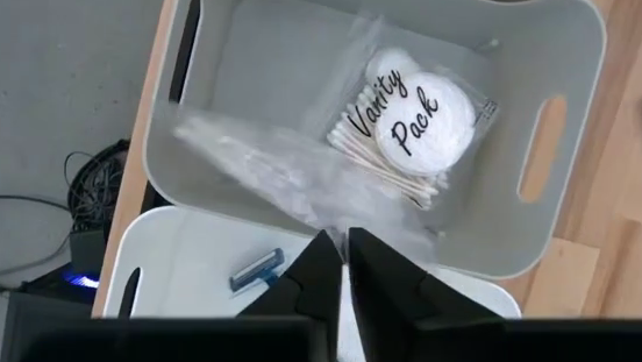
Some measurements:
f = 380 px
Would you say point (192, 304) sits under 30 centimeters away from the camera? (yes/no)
Yes.
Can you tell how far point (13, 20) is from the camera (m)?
Approximately 0.966 meters.
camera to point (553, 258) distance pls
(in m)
Roughly 0.271 meters from the viewpoint.
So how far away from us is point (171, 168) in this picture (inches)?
7.0 inches from the camera.
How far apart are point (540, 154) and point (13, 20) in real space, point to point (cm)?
Around 126.1 centimeters, point to point.
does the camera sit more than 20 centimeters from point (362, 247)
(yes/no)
No.
